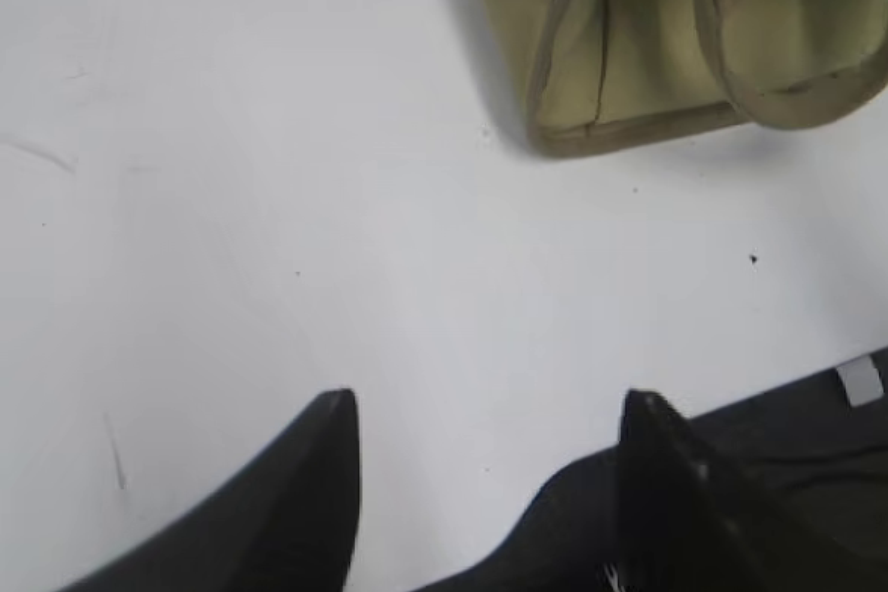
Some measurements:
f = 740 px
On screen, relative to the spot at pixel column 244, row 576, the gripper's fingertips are higher.
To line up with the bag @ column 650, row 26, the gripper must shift right.
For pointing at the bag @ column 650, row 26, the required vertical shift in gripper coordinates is up.
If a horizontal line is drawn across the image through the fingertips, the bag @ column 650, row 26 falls above it.
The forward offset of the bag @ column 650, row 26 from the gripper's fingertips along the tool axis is 27.8 cm.
